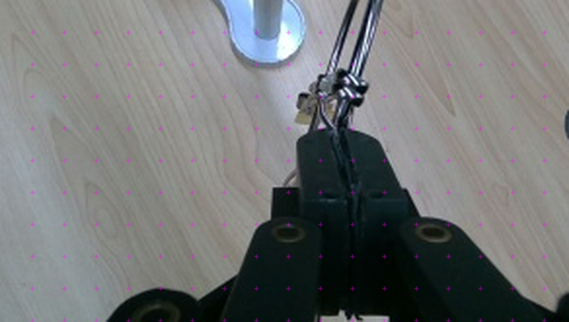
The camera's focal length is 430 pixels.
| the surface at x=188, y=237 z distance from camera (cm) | 32 |
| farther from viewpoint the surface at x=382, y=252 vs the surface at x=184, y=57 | surface at x=184, y=57 |
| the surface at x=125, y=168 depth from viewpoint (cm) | 32 |
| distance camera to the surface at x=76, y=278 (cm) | 31 |
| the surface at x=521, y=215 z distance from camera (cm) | 34 |
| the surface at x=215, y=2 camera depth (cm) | 33 |
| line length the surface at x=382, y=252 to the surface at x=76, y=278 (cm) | 29 |
